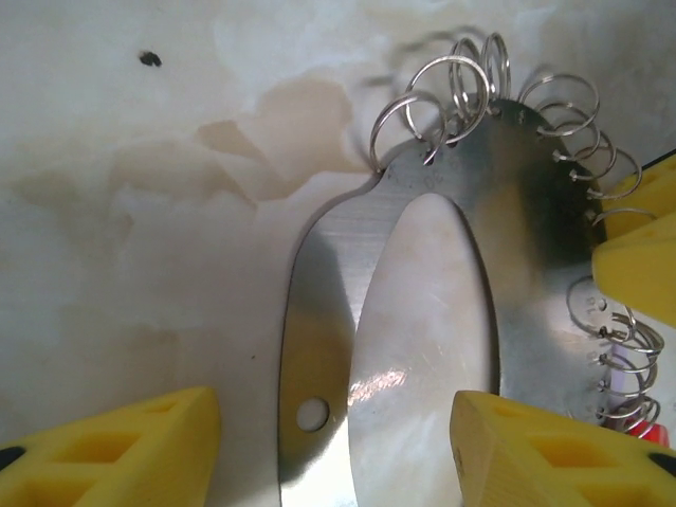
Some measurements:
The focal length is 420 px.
As far as I can tell, the point at (649, 302) is 113 millimeters from the camera.
Comparing the point at (513, 487) with the point at (165, 227), the nearer to the camera is the point at (513, 487).
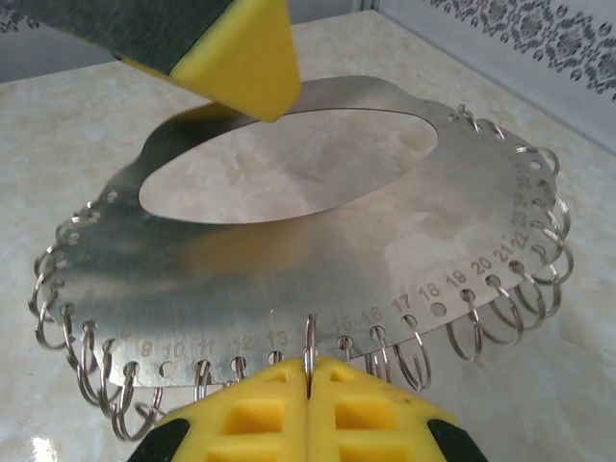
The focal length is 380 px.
As far as I can tell, the point at (9, 110) is 456 millimeters from the camera.
Comparing the point at (525, 101) with the point at (70, 115), the nearer to the camera is the point at (70, 115).
